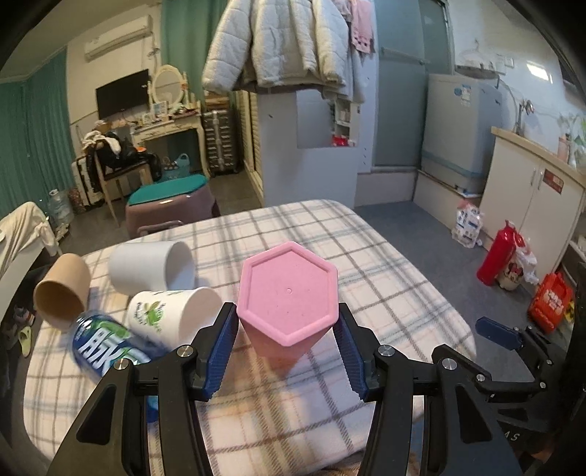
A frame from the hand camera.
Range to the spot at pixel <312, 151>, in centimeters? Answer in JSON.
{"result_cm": 116.9}
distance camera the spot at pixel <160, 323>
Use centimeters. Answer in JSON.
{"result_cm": 15.3}
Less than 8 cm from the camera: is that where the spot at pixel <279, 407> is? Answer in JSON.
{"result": false}
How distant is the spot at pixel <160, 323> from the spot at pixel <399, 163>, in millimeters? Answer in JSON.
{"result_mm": 1718}
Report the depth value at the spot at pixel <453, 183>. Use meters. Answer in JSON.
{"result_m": 1.147}
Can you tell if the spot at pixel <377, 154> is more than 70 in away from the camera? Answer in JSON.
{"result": false}
